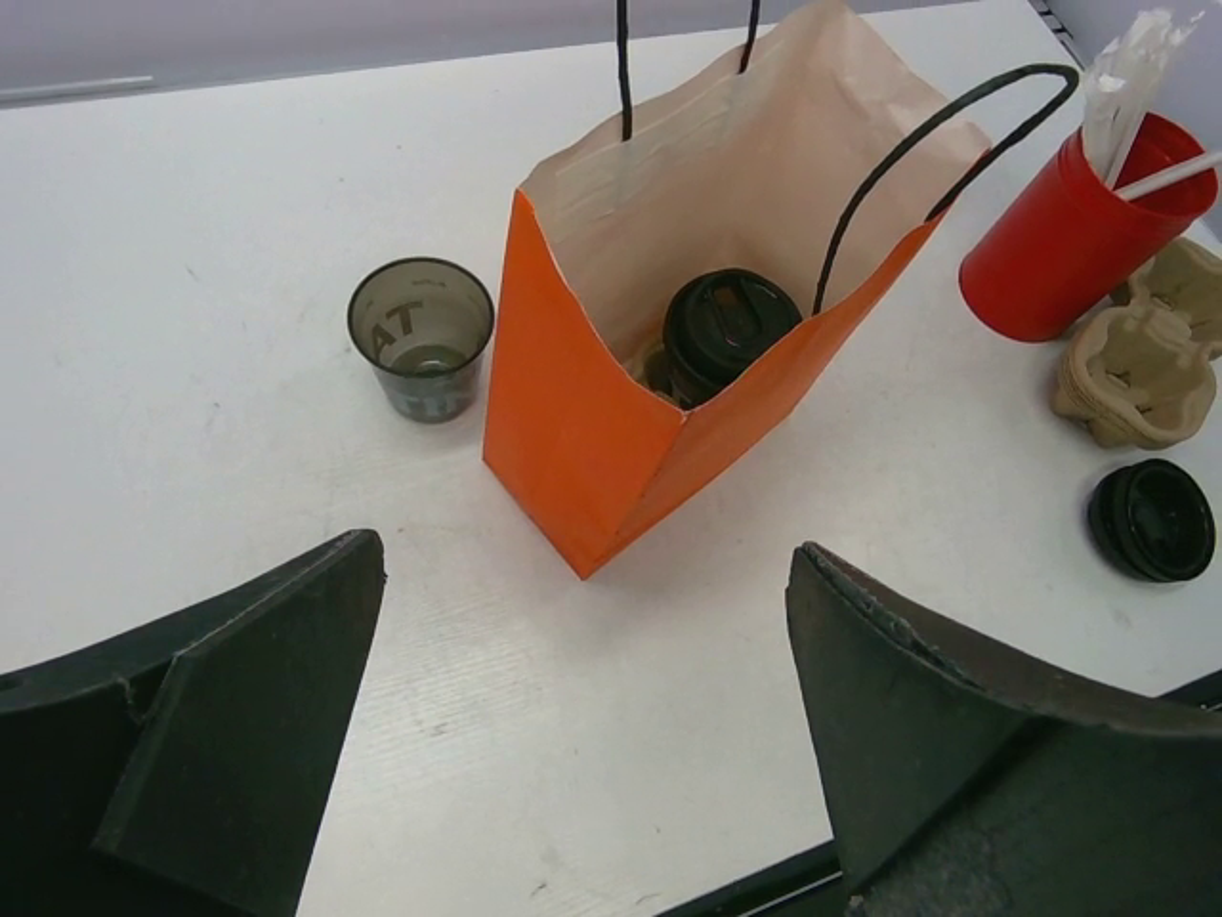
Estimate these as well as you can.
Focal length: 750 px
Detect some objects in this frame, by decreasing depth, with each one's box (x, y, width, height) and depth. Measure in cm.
1. black cup lid: [1088, 458, 128, 125]; 55.3 cm
2. red cup: [960, 113, 258, 229]; 54.4 cm
3. white straw: [1117, 151, 105, 50]; 53.1 cm
4. gray translucent cup: [348, 258, 147, 166]; 51.5 cm
5. white straw: [1106, 73, 57, 114]; 50.6 cm
6. black cup lid: [664, 269, 138, 119]; 45.3 cm
7. orange paper bag: [485, 0, 502, 579]; 41.1 cm

